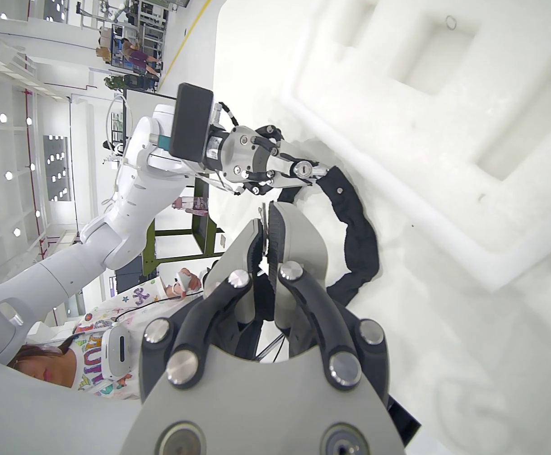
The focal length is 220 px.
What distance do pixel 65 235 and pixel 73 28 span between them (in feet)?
16.452

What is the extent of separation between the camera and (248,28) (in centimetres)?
41.6

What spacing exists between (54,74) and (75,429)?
7.547 metres

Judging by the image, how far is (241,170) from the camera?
0.899ft

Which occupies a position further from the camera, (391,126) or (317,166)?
(317,166)

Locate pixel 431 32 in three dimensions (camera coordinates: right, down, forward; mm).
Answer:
(118, -147, 144)

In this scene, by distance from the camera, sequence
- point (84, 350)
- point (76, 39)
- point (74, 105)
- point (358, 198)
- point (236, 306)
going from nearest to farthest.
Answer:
point (236, 306) < point (358, 198) < point (84, 350) < point (76, 39) < point (74, 105)

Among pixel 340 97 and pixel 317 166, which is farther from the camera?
pixel 317 166

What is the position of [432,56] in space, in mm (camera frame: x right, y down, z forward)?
(121, -131, 150)

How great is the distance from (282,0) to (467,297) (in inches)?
18.47

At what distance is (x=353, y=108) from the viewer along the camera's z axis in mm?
200

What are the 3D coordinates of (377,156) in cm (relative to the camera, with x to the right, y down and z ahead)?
(8.8, -6.2, 18.4)

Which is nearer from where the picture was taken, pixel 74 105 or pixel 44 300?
pixel 44 300

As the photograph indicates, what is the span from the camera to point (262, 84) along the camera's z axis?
1.280 feet

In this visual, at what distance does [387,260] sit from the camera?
8.94 inches

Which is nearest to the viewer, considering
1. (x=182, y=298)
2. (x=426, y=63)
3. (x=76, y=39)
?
(x=426, y=63)

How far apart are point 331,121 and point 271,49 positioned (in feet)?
0.813

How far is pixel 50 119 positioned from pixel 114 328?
284.41 inches

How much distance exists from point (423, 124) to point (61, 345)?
99.4 cm

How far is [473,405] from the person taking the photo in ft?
0.552

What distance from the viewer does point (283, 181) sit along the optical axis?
26.1cm

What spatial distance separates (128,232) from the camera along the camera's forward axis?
412 millimetres

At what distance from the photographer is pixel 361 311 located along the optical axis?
26.1 cm
